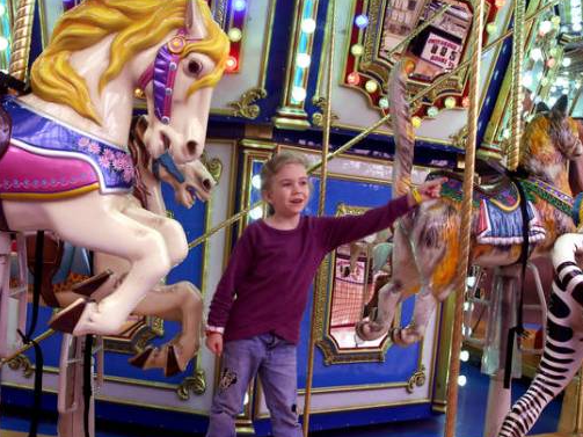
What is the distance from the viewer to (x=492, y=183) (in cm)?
279

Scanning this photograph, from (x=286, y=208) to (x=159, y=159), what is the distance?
0.54 meters

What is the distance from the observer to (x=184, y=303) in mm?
2769

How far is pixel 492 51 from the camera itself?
4.36 m

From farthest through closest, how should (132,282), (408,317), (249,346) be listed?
1. (408,317)
2. (249,346)
3. (132,282)

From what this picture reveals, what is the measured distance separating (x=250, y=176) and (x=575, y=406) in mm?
2344

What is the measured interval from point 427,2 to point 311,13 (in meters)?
0.68

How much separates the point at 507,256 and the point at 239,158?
1685mm

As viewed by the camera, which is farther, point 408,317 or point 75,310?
point 408,317

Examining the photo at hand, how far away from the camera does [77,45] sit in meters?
2.14

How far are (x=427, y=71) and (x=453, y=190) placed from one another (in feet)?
5.38

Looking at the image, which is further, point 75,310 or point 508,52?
point 508,52

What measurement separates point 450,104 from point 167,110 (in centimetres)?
263

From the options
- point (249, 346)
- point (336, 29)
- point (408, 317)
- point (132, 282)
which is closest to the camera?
point (132, 282)

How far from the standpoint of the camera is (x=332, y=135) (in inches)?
161

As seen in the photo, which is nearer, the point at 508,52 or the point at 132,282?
the point at 132,282

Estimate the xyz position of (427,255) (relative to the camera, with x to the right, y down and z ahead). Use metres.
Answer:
(0.49, 0.14, 2.65)

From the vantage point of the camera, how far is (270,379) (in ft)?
8.89

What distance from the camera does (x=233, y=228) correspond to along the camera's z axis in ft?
13.1

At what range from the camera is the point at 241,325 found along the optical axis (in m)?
2.67

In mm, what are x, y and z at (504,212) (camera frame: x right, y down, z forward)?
(791, -19, 2738)

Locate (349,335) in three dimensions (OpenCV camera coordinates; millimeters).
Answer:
(349, 711, 4393)

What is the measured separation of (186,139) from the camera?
6.82 ft
